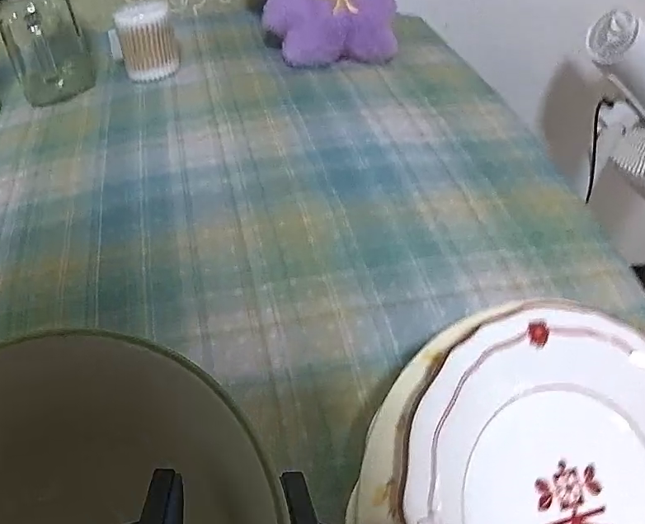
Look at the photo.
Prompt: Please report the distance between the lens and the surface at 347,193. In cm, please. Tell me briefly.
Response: Relative to the camera, the surface at 347,193 sits at a depth of 35.2 centimetres.

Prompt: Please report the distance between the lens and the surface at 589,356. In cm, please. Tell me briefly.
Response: Relative to the camera, the surface at 589,356 sits at a depth of 22.0 centimetres.

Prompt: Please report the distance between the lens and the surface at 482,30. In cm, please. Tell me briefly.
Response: Relative to the camera, the surface at 482,30 sits at a depth of 65.0 centimetres.

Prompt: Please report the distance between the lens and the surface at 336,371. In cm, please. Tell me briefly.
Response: Relative to the camera, the surface at 336,371 sits at a depth of 25.8 centimetres.

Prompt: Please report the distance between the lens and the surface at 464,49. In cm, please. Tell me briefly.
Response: Relative to the camera, the surface at 464,49 sits at a depth of 66.7 centimetres.

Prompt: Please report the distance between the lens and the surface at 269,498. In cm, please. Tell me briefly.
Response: Relative to the camera, the surface at 269,498 sits at a depth of 9.0 centimetres.

